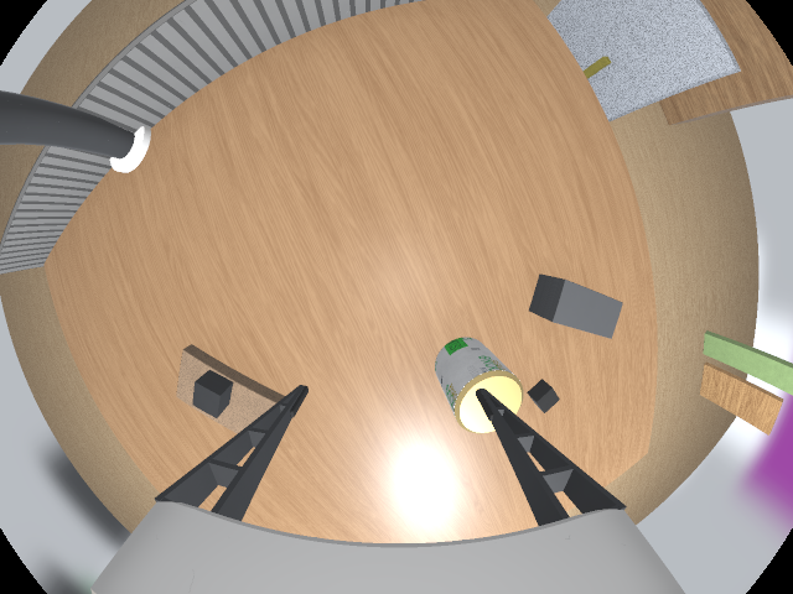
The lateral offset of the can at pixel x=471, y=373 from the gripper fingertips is 7.5 cm right.
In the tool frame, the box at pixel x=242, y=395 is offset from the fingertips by 20.1 cm left, 9.8 cm down and 14.4 cm forward.
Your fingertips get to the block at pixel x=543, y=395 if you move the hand 21.0 cm right, 10.9 cm down and 16.3 cm forward.
